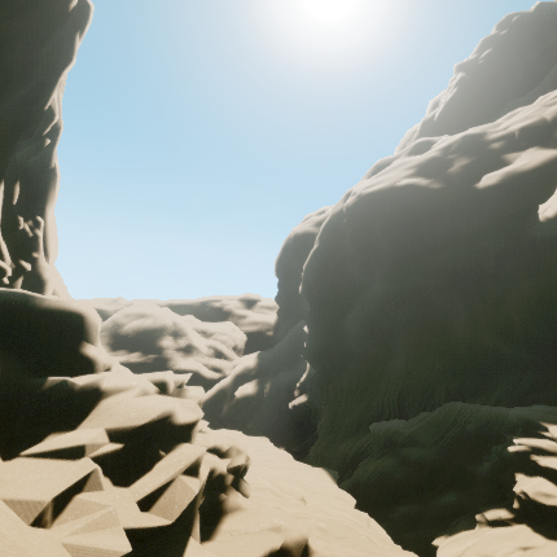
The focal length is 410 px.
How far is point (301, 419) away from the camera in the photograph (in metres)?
57.4

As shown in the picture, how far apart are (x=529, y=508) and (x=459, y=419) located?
8.66 m

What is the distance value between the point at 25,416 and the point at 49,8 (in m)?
14.3

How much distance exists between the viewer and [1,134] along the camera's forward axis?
16251mm

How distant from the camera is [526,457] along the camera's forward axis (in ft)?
47.4

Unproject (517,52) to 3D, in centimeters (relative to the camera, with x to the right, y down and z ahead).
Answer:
(3407, -3202, 5600)

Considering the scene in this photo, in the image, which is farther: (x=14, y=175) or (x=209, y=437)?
(x=14, y=175)

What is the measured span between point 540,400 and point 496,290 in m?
7.92

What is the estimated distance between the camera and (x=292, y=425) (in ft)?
195

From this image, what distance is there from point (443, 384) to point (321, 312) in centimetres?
2447

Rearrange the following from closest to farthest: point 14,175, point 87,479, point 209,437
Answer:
point 87,479
point 209,437
point 14,175

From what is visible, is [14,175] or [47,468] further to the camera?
[14,175]

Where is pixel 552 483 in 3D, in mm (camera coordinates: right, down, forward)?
(9358, 6994, 13091)

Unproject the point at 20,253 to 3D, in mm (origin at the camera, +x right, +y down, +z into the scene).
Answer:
(-11912, -1158, 20801)

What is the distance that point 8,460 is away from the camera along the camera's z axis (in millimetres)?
4396

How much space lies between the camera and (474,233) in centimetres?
3086

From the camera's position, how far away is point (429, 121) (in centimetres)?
6311

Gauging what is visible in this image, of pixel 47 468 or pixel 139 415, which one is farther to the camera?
pixel 139 415

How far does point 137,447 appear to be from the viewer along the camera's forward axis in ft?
17.1

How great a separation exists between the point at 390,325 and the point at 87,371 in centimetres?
3411

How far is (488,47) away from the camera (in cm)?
6097

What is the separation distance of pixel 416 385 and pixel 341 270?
18227 millimetres

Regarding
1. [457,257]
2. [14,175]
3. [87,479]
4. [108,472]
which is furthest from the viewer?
[457,257]
